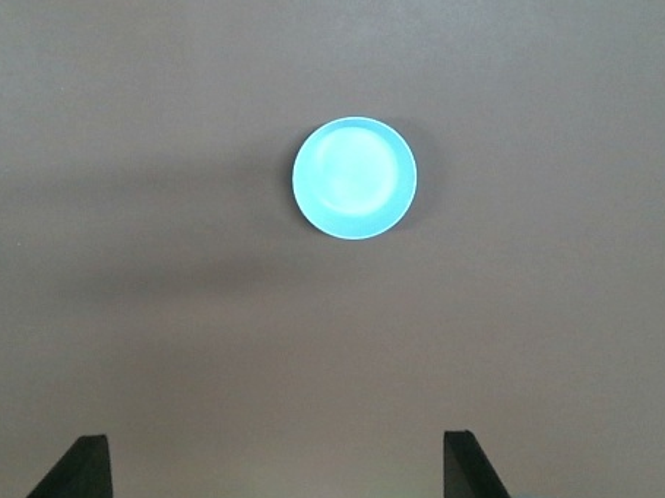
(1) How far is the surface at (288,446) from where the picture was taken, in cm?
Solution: Close to 68.4 cm.
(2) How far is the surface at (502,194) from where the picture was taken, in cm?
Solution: Close to 59.2 cm.
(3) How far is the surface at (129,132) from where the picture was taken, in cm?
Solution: Close to 57.2 cm.
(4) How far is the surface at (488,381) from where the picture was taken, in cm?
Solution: Close to 65.7 cm.
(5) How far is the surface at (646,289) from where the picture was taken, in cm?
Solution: Close to 62.3 cm.
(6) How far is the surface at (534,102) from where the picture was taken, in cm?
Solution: Close to 56.4 cm.
